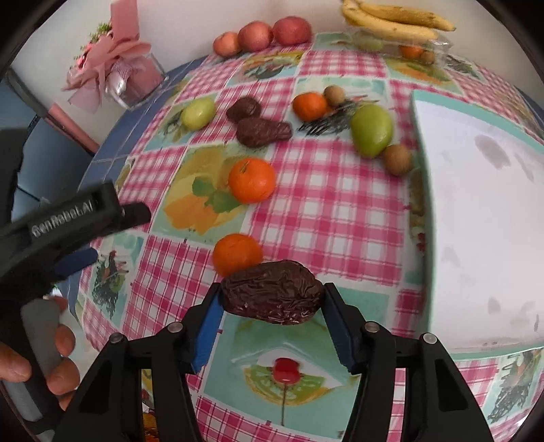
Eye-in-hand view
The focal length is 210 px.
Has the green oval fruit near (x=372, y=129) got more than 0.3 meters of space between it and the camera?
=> no
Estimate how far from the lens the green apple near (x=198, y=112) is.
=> approximately 0.218 meters
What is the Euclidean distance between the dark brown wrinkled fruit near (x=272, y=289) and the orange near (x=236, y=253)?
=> approximately 0.045 meters
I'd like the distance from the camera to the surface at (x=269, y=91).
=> approximately 0.230 meters
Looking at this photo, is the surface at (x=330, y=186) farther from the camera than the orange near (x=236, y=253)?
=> yes
